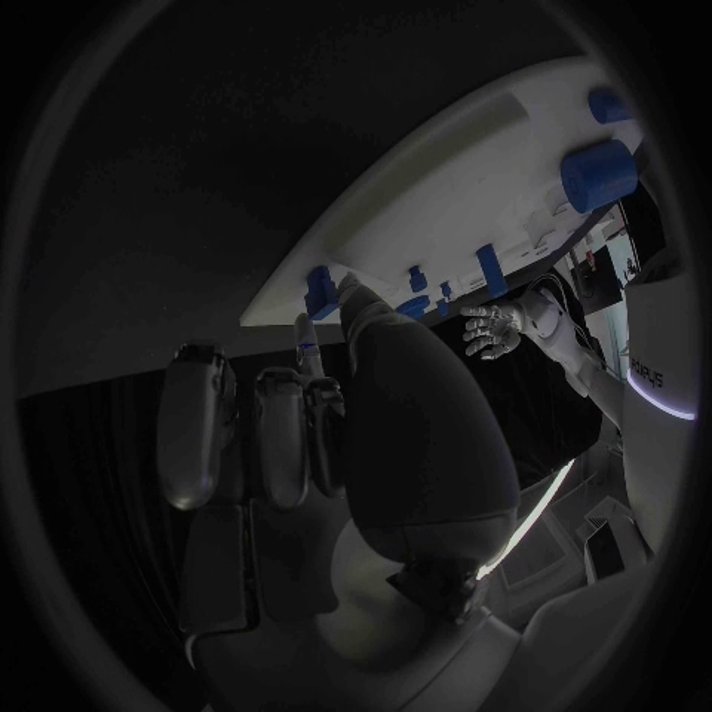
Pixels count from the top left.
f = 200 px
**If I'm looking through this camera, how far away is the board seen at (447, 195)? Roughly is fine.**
That's 8 centimeters.

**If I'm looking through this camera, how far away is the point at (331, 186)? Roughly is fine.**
That's 8 centimeters.

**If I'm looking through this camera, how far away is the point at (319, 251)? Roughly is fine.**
That's 11 centimeters.

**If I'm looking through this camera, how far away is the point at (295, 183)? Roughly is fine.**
That's 8 centimeters.

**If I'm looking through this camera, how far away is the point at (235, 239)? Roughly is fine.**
That's 9 centimeters.

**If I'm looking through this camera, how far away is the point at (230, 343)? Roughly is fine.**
That's 22 centimeters.

